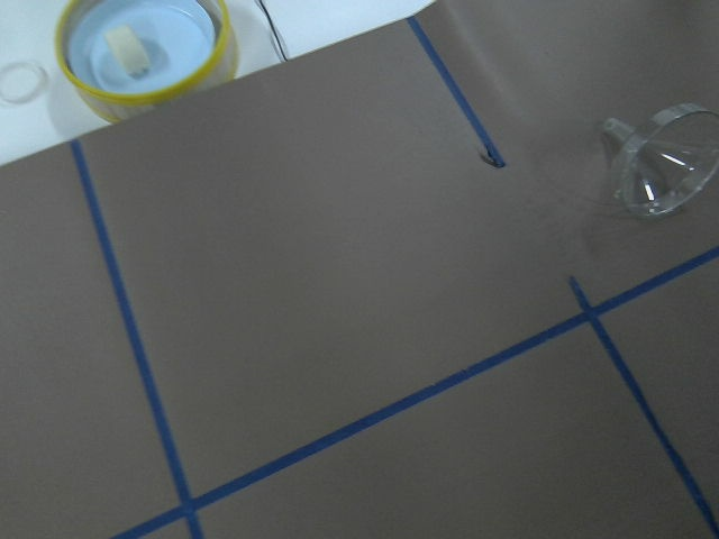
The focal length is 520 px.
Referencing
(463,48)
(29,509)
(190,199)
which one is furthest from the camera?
(463,48)

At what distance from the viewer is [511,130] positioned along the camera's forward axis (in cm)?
56.4

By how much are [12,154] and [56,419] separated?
304 mm

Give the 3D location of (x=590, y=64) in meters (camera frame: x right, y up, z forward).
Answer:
(0.262, 0.237, 0.593)

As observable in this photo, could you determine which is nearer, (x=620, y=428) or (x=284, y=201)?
(x=620, y=428)

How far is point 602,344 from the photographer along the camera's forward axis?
0.49 meters

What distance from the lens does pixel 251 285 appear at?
1.649 feet

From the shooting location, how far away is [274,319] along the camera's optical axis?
0.49 meters

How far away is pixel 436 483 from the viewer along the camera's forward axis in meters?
0.45

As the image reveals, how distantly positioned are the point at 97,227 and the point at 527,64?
0.49 meters

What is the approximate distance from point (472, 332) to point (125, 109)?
43.7cm

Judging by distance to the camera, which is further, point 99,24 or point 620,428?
point 99,24

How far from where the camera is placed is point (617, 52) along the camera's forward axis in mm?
600

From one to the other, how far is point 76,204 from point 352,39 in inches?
13.66

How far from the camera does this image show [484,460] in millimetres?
456

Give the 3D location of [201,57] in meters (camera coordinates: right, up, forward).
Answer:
(-0.179, 0.244, 0.592)

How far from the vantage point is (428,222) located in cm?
52.7

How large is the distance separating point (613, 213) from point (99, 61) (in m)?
0.58

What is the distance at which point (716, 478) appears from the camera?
0.46 m

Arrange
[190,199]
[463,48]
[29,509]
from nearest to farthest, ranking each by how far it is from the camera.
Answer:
[29,509]
[190,199]
[463,48]

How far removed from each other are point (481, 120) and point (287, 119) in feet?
0.69

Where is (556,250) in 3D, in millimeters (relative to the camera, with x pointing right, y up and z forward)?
(195, 22, 520)

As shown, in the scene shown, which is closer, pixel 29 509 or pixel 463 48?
pixel 29 509
